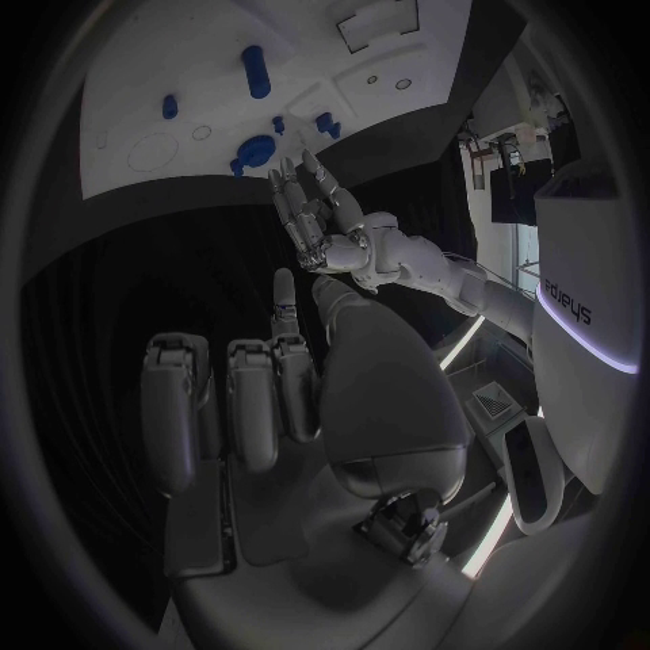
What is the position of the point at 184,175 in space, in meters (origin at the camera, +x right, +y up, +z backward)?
(-0.209, 0.183, -0.198)

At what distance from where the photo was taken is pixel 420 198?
1.223 metres

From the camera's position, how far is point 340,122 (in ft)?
0.759

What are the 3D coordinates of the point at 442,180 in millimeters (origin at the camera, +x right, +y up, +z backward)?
(1094, 1034, -1238)

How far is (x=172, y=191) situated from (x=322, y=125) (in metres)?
0.259

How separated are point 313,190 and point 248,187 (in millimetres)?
298

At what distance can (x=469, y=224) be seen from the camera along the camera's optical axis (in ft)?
4.557

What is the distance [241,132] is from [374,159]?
43.0cm

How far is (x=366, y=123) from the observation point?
252 mm

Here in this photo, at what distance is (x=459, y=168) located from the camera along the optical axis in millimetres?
1276

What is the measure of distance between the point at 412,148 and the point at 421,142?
4.1cm

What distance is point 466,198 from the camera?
1.334 meters

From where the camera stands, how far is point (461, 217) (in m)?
1.351

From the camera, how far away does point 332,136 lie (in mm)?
239

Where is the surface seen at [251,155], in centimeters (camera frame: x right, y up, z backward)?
(-10.6, 20.7, -22.1)

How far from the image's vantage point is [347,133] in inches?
10.86
